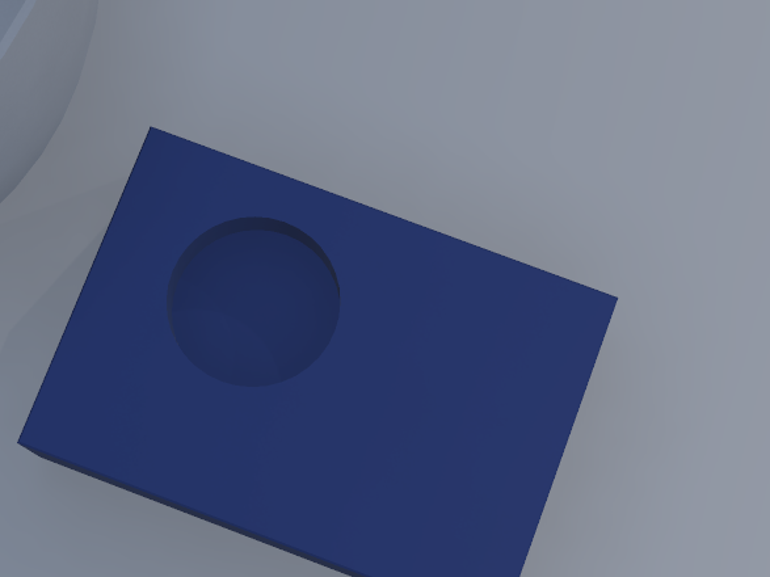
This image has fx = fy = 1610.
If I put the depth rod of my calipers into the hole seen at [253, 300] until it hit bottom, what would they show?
about 13 mm
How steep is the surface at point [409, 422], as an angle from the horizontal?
about 0°
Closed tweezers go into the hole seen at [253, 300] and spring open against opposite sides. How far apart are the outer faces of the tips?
about 43 mm
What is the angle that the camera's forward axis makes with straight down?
about 12°
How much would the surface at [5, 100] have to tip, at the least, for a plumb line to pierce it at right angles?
about 89°
